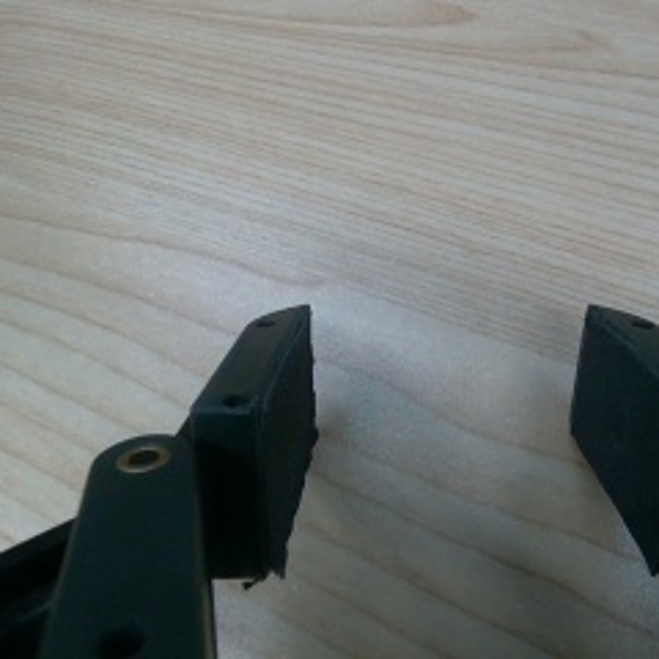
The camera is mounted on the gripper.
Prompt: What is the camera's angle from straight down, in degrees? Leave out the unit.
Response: 29

